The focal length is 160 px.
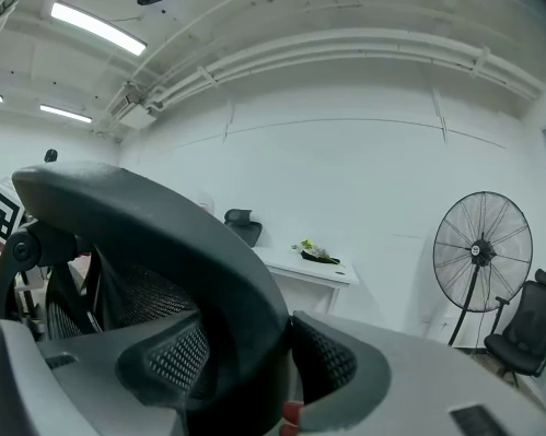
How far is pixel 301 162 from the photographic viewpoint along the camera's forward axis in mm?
1928

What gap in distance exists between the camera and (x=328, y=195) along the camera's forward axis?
1792mm

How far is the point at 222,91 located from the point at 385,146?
2.783 metres

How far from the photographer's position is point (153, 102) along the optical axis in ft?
7.656

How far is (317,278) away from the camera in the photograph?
1189 mm

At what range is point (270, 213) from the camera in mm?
2003

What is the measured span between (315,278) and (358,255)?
0.721 meters

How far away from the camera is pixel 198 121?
265.6cm

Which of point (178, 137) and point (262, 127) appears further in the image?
point (178, 137)

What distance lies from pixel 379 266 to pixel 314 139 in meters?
1.577

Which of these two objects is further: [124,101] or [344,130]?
[124,101]

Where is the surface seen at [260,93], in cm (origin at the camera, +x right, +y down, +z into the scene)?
(-12.5, -194.4, 223.2)

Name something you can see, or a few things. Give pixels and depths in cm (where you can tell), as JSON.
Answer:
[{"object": "white desk", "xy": [310, 263], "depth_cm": 145.4}, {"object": "standing fan", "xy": [483, 247]}]

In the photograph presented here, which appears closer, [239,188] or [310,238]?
[310,238]

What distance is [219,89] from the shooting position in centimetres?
256.5

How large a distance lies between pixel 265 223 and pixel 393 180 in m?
1.510

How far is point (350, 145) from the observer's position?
1.746 metres

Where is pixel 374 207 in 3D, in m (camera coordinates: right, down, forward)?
(1.062, -0.120, 1.621)
